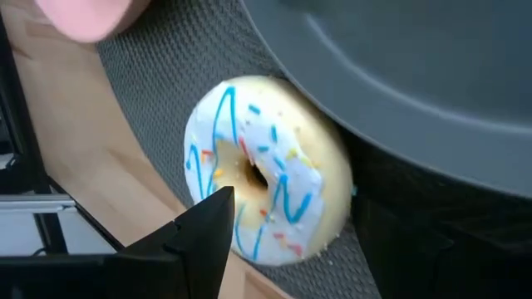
### How much should the claw move across and up or down to aim at the donut located at (264, 149)? Roughly is fine. Reply in plain English.
12 millimeters to the left and 22 millimeters up, roughly.

